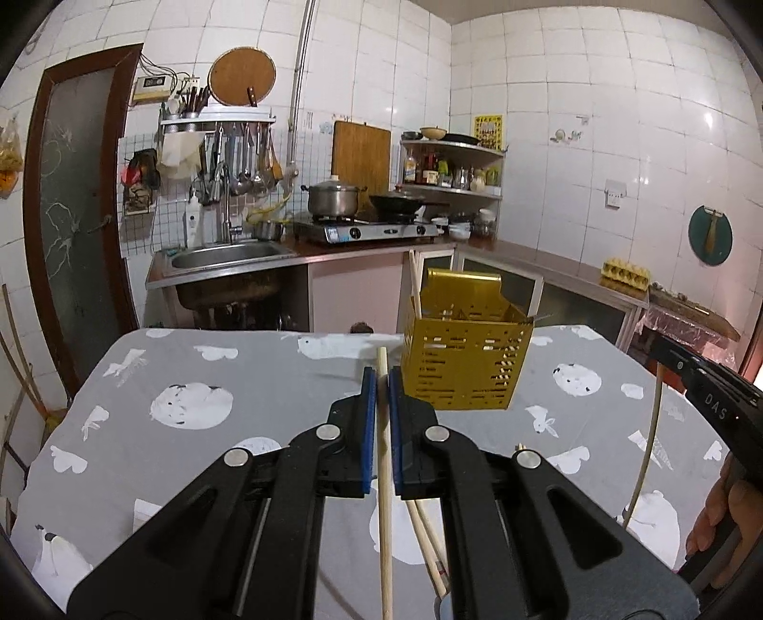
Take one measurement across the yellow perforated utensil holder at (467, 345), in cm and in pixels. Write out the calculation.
Actual size: about 18.4 cm
Edges: (460, 409), (475, 272)
Size in the image = sqrt((475 - 460)^2 + (409 - 272)^2) = 138 px
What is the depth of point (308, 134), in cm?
143.7
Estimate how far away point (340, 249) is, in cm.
121.1
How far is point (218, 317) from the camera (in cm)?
135.0
